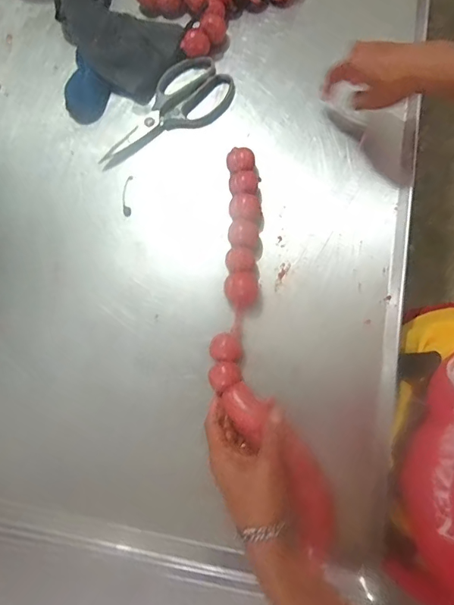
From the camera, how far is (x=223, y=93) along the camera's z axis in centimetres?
58.4

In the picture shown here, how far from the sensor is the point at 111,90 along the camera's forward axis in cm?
59.7

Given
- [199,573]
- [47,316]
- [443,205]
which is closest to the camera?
[199,573]

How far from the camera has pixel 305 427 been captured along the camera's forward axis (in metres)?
0.507

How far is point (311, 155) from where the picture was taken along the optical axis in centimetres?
56.0

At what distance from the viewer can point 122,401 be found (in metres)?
0.531

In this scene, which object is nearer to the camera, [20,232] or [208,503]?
[208,503]

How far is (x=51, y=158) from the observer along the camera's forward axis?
0.593m

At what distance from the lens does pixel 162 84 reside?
0.580 meters

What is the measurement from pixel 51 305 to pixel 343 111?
44.9 cm

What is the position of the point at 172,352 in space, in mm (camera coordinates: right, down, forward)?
(-64, 58, 534)

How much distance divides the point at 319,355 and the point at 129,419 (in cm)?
23.2

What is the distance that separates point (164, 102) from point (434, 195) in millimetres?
1075

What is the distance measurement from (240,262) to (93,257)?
191 millimetres

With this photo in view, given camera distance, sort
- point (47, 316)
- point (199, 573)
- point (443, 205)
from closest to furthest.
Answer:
point (199, 573)
point (47, 316)
point (443, 205)

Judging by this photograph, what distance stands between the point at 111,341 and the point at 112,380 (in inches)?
1.82

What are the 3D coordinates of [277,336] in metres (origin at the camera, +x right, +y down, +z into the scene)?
(0.060, 0.039, 0.528)

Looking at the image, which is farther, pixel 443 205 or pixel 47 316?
pixel 443 205

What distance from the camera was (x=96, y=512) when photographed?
1.659 feet

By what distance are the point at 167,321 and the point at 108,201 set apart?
177 mm

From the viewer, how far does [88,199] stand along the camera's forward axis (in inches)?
22.72

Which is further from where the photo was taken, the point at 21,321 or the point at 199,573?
the point at 21,321

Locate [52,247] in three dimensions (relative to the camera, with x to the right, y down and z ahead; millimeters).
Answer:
(-221, -71, 571)
